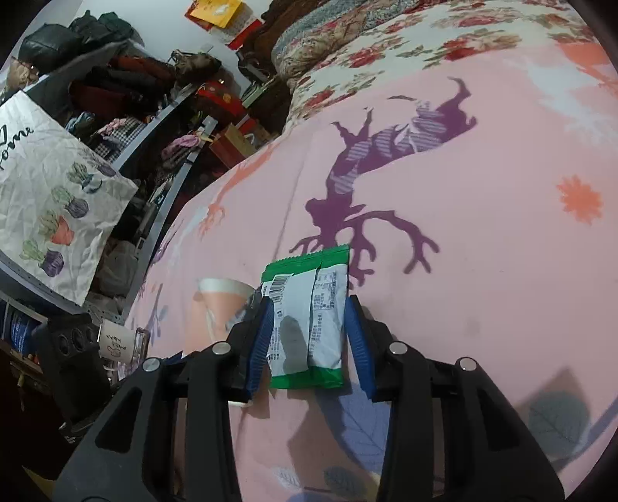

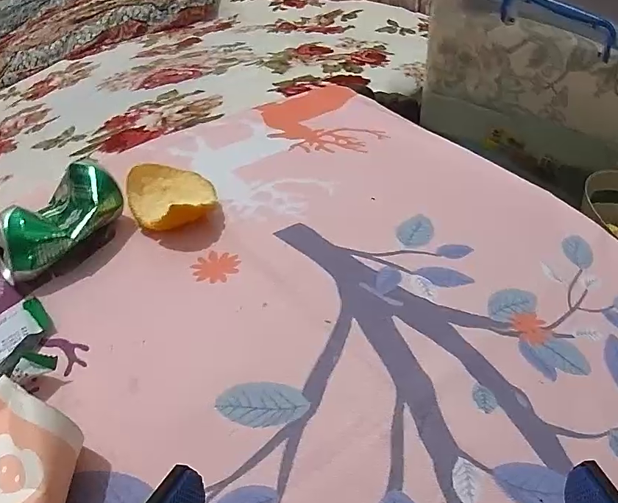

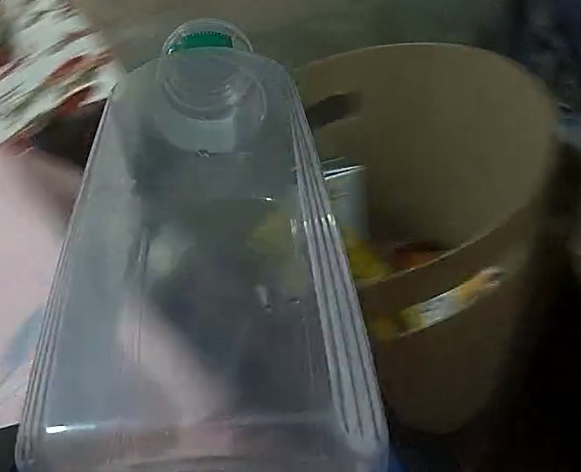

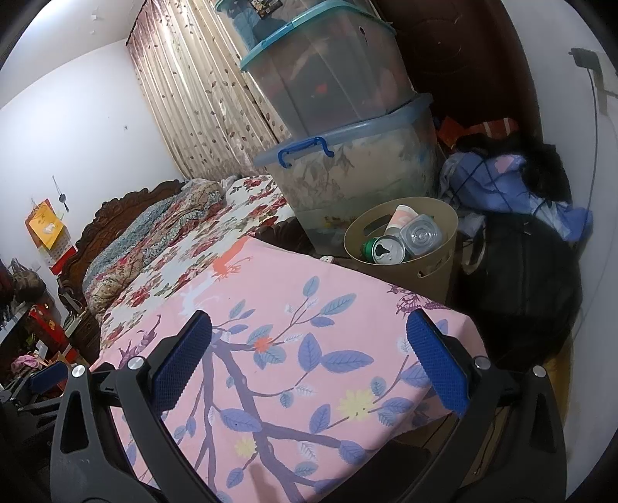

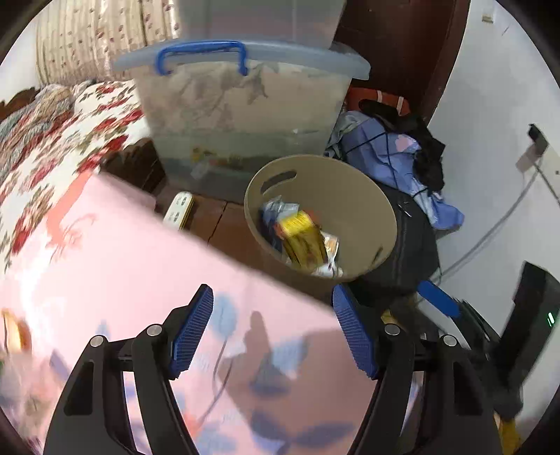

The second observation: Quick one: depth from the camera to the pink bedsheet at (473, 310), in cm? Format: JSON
{"answer_cm": 27.0}
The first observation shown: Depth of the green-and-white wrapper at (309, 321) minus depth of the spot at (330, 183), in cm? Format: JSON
{"answer_cm": -7.3}
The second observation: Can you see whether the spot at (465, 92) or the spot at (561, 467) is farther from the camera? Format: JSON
{"answer": "spot at (465, 92)"}
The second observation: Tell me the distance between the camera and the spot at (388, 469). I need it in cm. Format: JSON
{"answer_cm": 18.9}
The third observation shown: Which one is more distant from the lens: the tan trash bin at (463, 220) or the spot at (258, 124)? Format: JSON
{"answer": "tan trash bin at (463, 220)"}
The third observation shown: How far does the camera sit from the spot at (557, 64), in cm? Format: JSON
{"answer_cm": 53.4}
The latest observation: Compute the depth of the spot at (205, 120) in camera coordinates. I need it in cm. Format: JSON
{"answer_cm": 34.1}
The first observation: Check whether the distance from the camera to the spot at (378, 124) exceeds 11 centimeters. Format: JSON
{"answer": true}
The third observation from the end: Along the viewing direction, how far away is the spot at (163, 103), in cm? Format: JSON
{"answer_cm": 13.3}
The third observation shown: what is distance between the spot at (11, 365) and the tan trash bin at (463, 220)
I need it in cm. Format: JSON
{"answer_cm": 31.2}
